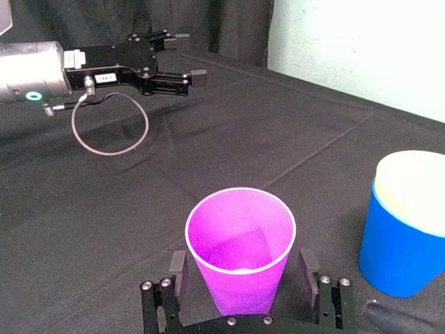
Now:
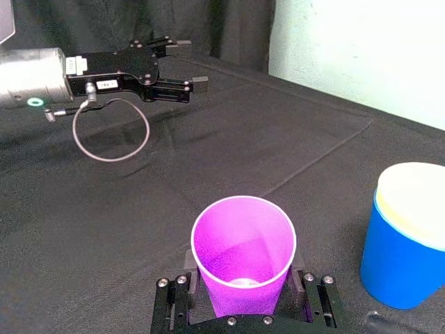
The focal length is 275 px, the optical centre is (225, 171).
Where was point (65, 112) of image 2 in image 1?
[63, 106]
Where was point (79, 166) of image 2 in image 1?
[78, 161]
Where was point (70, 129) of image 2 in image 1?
[69, 123]
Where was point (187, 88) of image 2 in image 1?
[186, 81]
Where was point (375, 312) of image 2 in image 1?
[374, 301]
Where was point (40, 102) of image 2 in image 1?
[39, 96]
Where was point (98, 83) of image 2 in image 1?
[96, 76]
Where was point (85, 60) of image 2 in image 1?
[83, 53]
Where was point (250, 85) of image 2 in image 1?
[249, 80]
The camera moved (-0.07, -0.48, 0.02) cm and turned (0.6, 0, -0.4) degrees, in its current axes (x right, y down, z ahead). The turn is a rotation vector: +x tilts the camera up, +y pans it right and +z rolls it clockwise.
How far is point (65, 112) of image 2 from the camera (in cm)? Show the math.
Match in image 1: (63, 106)
Lens distortion: small
With the camera's turn undone = (63, 106) rotated by (-0.6, 0, 0.4) degrees = (64, 108)
Parallax in y = 108 − 112 = -4 px, too small to triangulate
Depth ≈ 33.4 cm
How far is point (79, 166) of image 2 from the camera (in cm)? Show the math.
Match in image 1: (78, 161)
Lens distortion: small
With the camera's turn undone = (78, 161) rotated by (-0.6, 0, 0.4) degrees = (78, 163)
Parallax in y = 163 − 166 = -3 px, too small to triangulate
Depth ≈ 36.9 cm
